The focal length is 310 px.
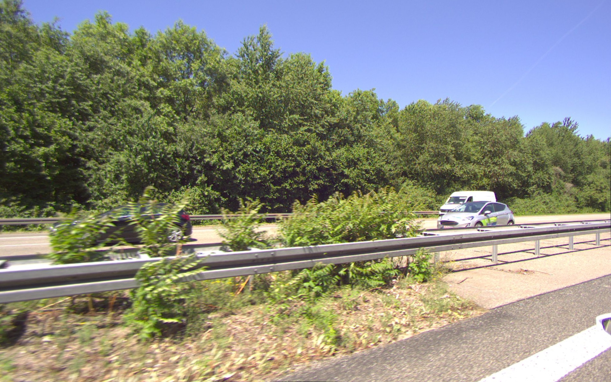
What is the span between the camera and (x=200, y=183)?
24979 mm

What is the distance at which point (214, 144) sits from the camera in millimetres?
26137

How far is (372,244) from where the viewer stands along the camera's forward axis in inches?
206

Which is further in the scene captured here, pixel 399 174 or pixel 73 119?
pixel 399 174

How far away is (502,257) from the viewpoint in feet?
23.6

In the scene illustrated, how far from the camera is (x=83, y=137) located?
22.1 meters

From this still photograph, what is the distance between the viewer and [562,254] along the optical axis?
7892 millimetres

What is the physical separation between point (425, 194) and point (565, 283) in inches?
1429

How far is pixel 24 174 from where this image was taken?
20.0 meters

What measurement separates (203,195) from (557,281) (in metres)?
23.2

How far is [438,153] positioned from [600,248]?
37574 mm

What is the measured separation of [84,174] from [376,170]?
1064 inches

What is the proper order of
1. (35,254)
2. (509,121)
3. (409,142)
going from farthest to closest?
1. (509,121)
2. (409,142)
3. (35,254)

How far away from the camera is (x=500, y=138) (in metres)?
49.9

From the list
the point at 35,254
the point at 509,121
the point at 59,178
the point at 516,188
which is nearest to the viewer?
the point at 35,254

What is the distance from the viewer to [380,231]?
5487 millimetres

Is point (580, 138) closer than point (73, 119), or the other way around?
point (73, 119)

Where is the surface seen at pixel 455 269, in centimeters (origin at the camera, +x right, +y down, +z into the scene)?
(290, 144, 614)

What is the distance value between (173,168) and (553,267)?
24.9 metres

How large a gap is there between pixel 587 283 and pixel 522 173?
59.1 metres

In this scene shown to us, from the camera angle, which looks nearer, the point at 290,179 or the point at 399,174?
the point at 290,179

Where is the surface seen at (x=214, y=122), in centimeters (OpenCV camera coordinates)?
(-867, -629, 2894)

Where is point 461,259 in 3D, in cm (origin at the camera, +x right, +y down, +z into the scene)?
(354, 147, 720)
